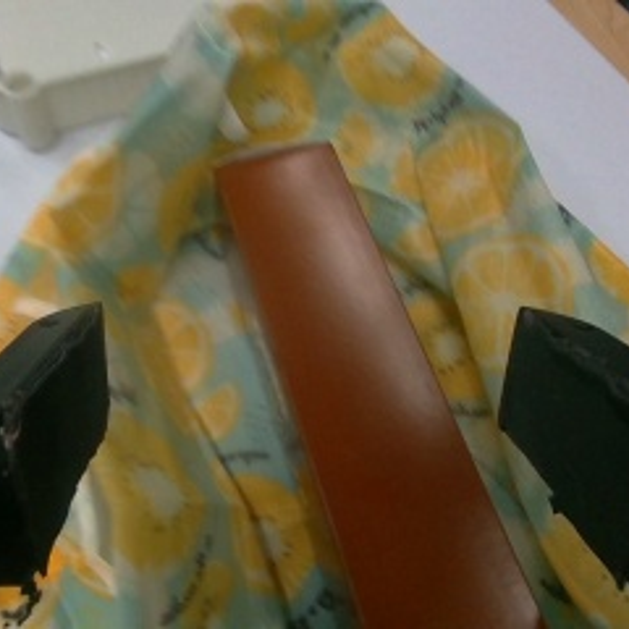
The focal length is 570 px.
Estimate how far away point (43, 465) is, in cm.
7.4
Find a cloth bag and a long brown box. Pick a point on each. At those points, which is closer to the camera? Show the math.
Cloth bag: pixel (192, 394), depth ≈ 23.1 cm
Long brown box: pixel (362, 404), depth ≈ 17.9 cm
Comparison: 17.9 < 23.1
Closer: long brown box
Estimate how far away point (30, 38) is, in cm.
31.8
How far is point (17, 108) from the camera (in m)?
0.257
